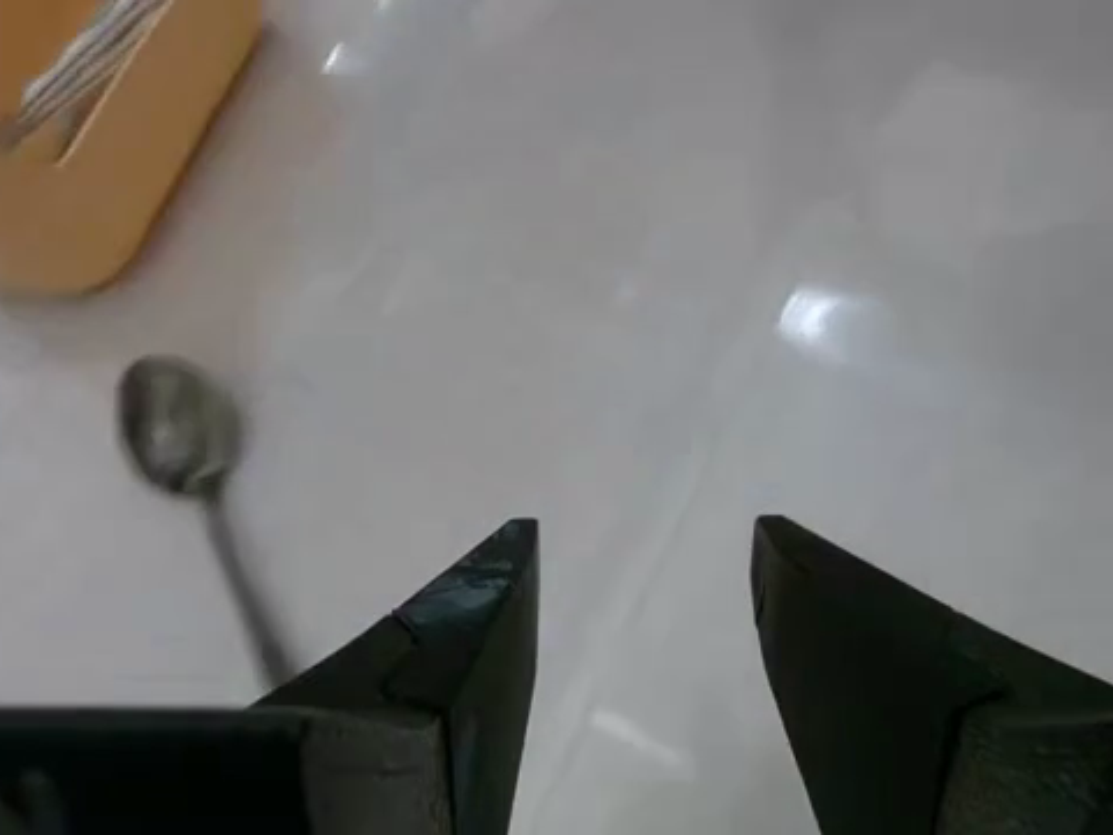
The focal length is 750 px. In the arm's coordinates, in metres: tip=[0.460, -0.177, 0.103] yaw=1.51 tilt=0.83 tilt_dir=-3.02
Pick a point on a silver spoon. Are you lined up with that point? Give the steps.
Silver spoon: at (175, 409)
Going straight down, the gripper lands at: (679, 666)
Gap right in the picture ≈ -0.168 m
Gap up in the picture ≈ 0.091 m
Picture right, in the arm's axes = (cos(yaw), sin(yaw)) = (cos(1.51), sin(1.51)) = (0.061, 0.998)
Picture up, in the arm's axes = (-sin(yaw), cos(yaw)) = (-0.998, 0.061)
Move = gap right × picture right + gap up × picture up = -0.168 × (0.061, 0.998) + 0.091 × (-0.998, 0.061) = (-0.101, -0.162) m
New position = tip + move = (0.460, -0.177) + (-0.101, -0.162) = (0.359, -0.339) m
Distance to move = √((-0.101)² + (-0.162)²) = 0.191 m
Lined up (within 0.02 m)? 0.191 ≥ 0.02, so no
